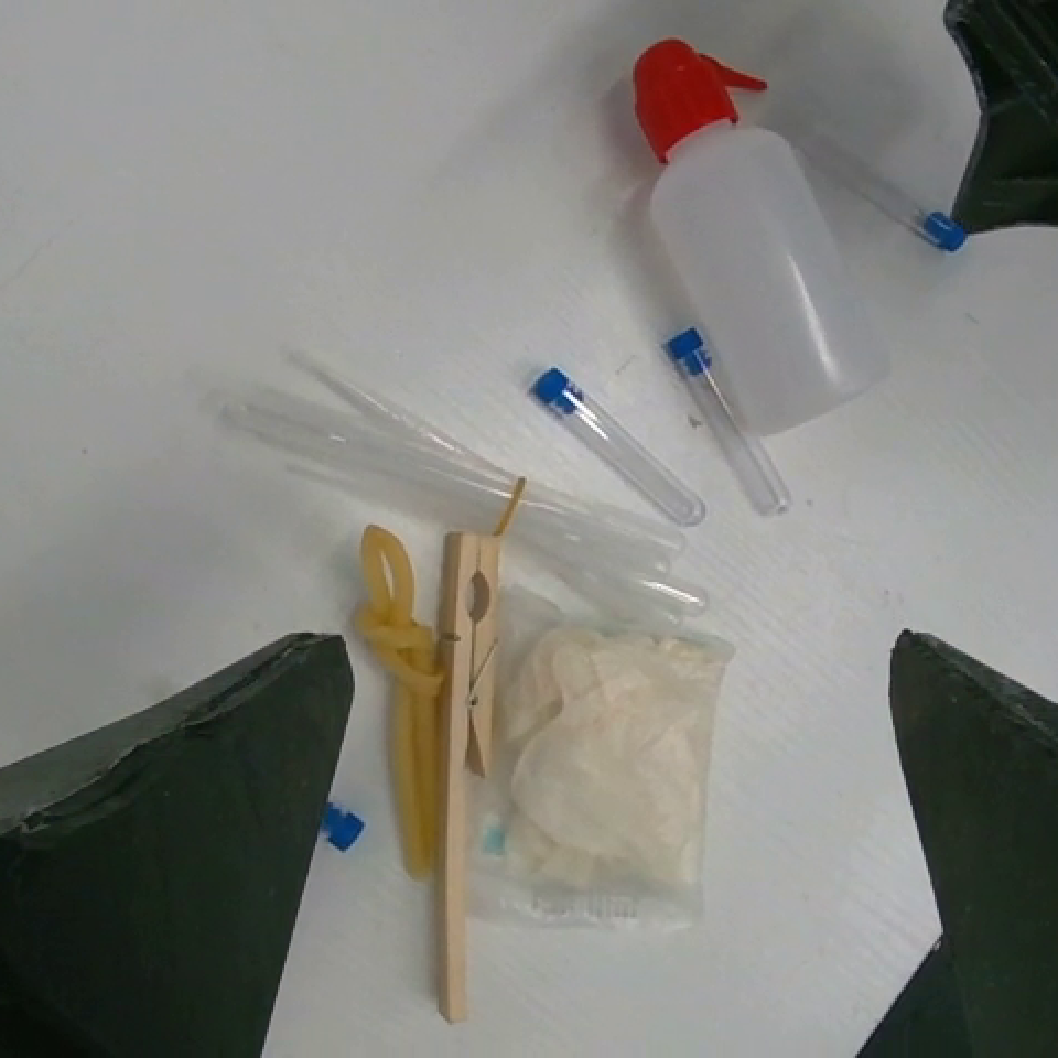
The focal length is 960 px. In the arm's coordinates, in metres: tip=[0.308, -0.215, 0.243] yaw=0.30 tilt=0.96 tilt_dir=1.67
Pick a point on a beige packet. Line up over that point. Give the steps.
Beige packet: at (602, 761)
Where the gripper would land: (468, 617)
Offset right in the picture: about 0.050 m
Offset up in the picture: about -0.053 m
Picture right, in the arm's axes = (cos(yaw), sin(yaw)) = (cos(0.30), sin(0.30)) = (0.955, 0.296)
Picture up, in the arm's axes = (-sin(yaw), cos(yaw)) = (-0.296, 0.955)
Move = offset right * picture right + offset up * picture up = 0.050 * (0.955, 0.296) + (-0.053) * (-0.296, 0.955) = (0.063, -0.036) m
Goal = tip + move = (0.308, -0.215) + (0.063, -0.036) = (0.371, -0.251) m
Distance to move = sqrt(0.063^2 + (-0.036)^2) = 0.073 m
Lined up to begin with (within 0.02 m)? 0.073 >= 0.02, so no
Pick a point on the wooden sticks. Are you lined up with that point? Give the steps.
Wooden sticks: at (459, 816)
Where the gripper would land: (468, 617)
Offset right in the picture: about -0.003 m
Offset up in the picture: about -0.072 m
Picture right, in the arm's axes = (cos(yaw), sin(yaw)) = (cos(0.30), sin(0.30)) = (0.955, 0.296)
Picture up, in the arm's axes = (-sin(yaw), cos(yaw)) = (-0.296, 0.955)
Move = offset right * picture right + offset up * picture up = -0.003 * (0.955, 0.296) + (-0.072) * (-0.296, 0.955) = (0.018, -0.070) m
Goal = tip + move = (0.308, -0.215) + (0.018, -0.070) = (0.326, -0.285) m
Distance to move = sqrt(0.018^2 + (-0.070)^2) = 0.072 m
Lined up (within 0.02 m)? 0.072 >= 0.02, so no
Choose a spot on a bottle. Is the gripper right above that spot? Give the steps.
Bottle: at (768, 265)
Where the gripper would land: (468, 617)
Offset right in the picture: about 0.102 m
Offset up in the picture: about 0.127 m
Picture right, in the arm's axes = (cos(yaw), sin(yaw)) = (cos(0.30), sin(0.30)) = (0.955, 0.296)
Picture up, in the arm's axes = (-sin(yaw), cos(yaw)) = (-0.296, 0.955)
Move = offset right * picture right + offset up * picture up = 0.102 * (0.955, 0.296) + 0.127 * (-0.296, 0.955) = (0.060, 0.151) m
Goal = tip + move = (0.308, -0.215) + (0.060, 0.151) = (0.368, -0.064) m
Distance to move = sqrt(0.060^2 + 0.151^2) = 0.162 m
Lined up (within 0.02 m)? 0.162 >= 0.02, so no
